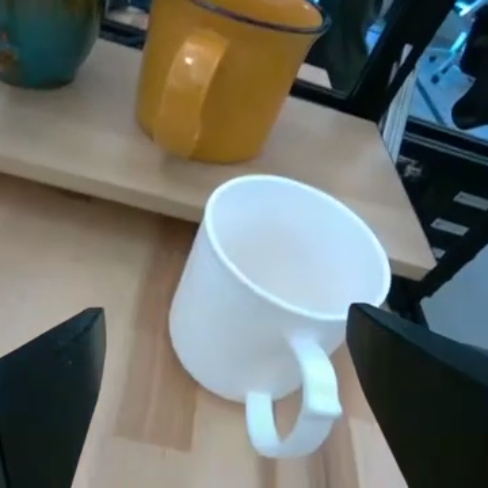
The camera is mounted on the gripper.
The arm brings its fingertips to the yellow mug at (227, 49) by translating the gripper 0.01 m to the right, 0.08 m up and 0.16 m forward.
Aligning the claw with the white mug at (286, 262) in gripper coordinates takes 0.04 m to the right and 0.03 m down.
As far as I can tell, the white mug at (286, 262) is 0.24 m from the camera.
